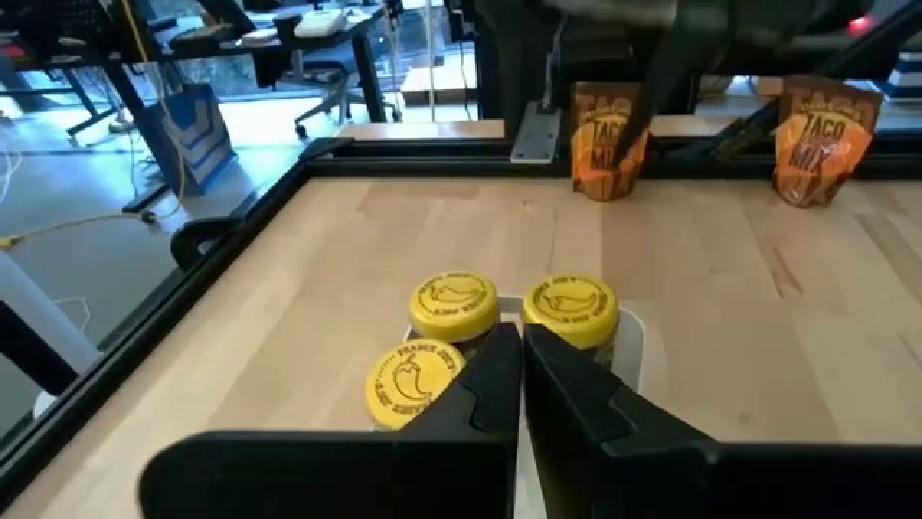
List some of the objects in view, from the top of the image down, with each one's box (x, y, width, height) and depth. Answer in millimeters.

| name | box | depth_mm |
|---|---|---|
| office chair | [282, 39, 118, 99] | 2787 |
| black desk | [0, 59, 117, 79] | 3464 |
| orange taco seasoning pouch | [774, 76, 109, 130] | 421 |
| blue bag | [135, 84, 101, 112] | 2577 |
| yellow lid jar | [409, 271, 91, 87] | 243 |
| yellow lid jar | [523, 275, 96, 93] | 233 |
| white tray | [405, 296, 240, 223] | 274 |
| yellow lid jar | [366, 339, 99, 91] | 214 |

